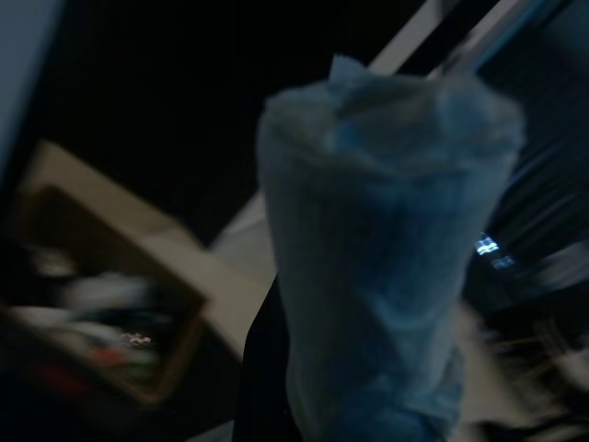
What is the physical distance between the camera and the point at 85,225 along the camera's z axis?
32.24 inches

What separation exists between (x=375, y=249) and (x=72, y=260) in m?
0.926

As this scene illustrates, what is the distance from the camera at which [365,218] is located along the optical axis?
9.7 cm

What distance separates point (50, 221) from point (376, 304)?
92.4 centimetres

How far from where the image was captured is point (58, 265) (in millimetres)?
841

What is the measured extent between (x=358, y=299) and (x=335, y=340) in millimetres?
14

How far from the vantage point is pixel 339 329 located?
0.303ft

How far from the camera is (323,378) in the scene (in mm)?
77

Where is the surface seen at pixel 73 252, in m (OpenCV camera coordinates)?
(-0.504, 0.072, 0.848)

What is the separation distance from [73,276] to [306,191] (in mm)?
910

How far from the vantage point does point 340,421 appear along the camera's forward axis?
0.073 m

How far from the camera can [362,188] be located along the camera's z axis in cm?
9.5

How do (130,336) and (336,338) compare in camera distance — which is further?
(130,336)

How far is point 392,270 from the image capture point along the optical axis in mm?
97

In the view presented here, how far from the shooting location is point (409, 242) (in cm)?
9.8

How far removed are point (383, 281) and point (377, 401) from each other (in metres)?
0.032

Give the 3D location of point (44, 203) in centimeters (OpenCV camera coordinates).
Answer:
(-54.2, -3.9, 80.8)

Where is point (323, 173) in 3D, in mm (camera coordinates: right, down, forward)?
(7, -12, 99)

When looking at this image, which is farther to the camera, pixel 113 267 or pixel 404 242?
pixel 113 267

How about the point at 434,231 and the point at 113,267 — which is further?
the point at 113,267
